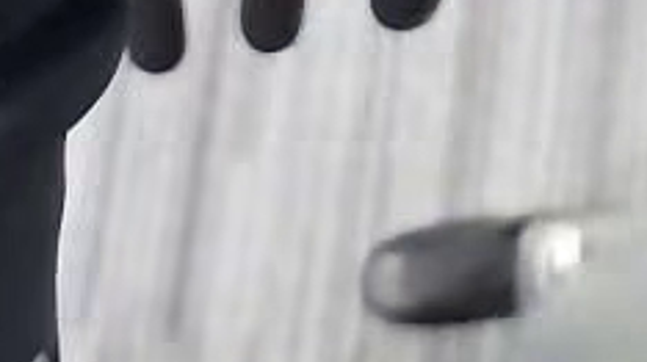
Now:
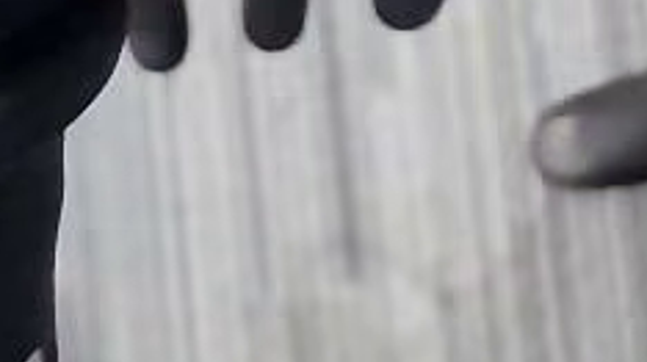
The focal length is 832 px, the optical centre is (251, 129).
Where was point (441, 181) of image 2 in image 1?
[273, 260]
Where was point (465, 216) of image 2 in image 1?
[287, 300]
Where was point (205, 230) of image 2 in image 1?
hidden
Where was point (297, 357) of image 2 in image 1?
out of view
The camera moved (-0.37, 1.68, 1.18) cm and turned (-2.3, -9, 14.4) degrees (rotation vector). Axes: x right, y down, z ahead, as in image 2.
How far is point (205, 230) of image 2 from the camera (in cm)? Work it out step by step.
In image 1: hidden, so can't triangulate
Depth by eye ≈ 68.0 cm
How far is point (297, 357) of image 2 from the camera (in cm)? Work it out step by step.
In image 1: out of view, so can't triangulate
Depth by eye ≈ 64.4 cm
